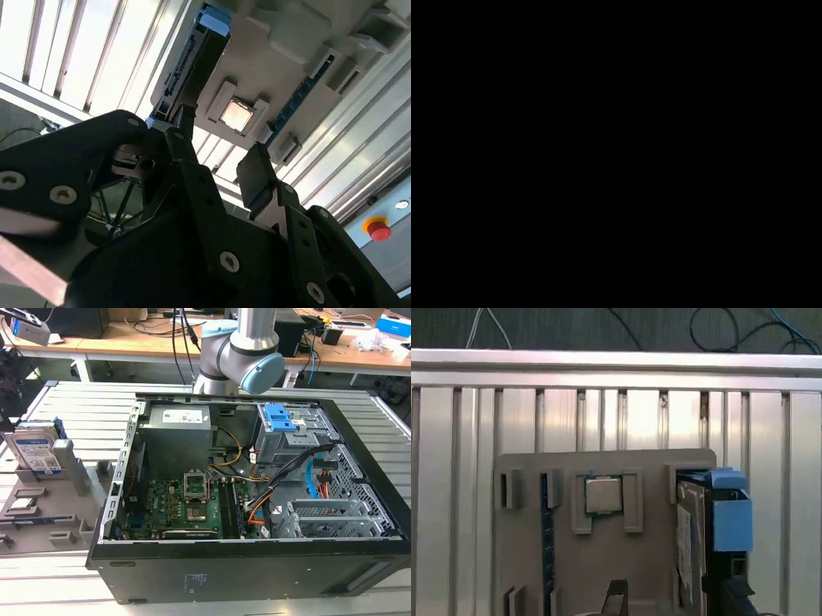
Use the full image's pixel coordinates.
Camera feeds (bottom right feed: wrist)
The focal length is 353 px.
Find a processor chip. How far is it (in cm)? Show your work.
Location: (605, 496)
Opposite edges: (585, 495), (621, 495)
Size in pixels = 621 − 585 = 36 px
Physical size ≈ 3.2 cm
Distance = focal length × physical size / size in pixels = 353 × 3.2 / 36 = 31.4 cm
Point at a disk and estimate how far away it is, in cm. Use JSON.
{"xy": [692, 535], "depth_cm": 21.3}
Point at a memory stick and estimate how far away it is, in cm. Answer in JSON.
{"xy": [546, 535], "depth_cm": 30.8}
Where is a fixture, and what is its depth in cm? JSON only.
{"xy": [645, 469], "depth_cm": 33.0}
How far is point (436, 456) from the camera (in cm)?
33.7
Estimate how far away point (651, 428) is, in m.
0.341
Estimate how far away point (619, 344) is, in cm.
118.7
